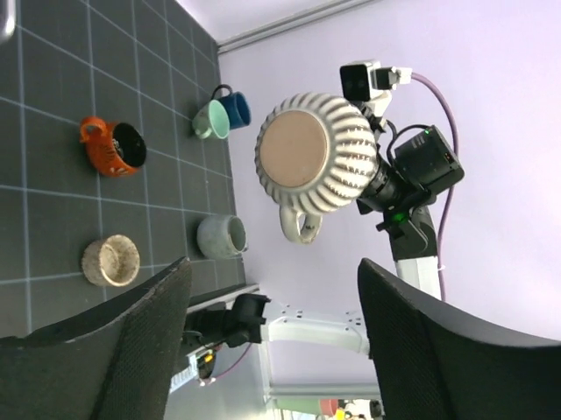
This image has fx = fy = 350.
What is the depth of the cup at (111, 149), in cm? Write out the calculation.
Physical span ≈ 8.2 cm
Opposite edges: (106, 175), (117, 122)
Span in pixels = √((117 - 106)² + (175 - 122)²) = 54 px
Distance = focal length · physical span / span in pixels = 350 · 8.2 / 54 = 53.1 cm
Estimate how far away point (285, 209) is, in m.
0.30
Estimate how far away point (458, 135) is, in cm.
83.1
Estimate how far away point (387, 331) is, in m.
0.09
